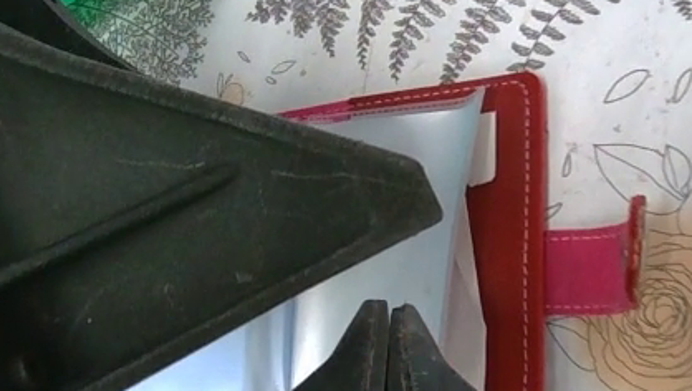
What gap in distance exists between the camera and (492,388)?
176 mm

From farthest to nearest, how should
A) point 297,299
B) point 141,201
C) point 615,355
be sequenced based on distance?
1. point 297,299
2. point 615,355
3. point 141,201

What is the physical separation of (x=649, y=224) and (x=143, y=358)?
11.9cm

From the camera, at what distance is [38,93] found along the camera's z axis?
11.9cm

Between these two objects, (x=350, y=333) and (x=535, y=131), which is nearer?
(x=350, y=333)

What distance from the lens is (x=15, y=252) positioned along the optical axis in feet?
0.392

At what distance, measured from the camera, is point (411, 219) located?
0.125 meters

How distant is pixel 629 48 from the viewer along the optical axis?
17.8 cm

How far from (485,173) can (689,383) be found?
71mm

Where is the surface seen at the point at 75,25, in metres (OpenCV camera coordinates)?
(-0.072, -0.045, 0.198)

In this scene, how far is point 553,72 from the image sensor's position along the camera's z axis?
18.7 centimetres

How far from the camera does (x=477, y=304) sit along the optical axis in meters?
0.182

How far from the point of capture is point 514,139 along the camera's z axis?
0.186m

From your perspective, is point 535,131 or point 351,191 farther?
point 535,131

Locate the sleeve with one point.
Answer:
(340, 325)

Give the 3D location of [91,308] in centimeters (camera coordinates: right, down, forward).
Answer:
(-4.2, 1.9, 12.1)

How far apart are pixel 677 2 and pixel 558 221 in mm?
61
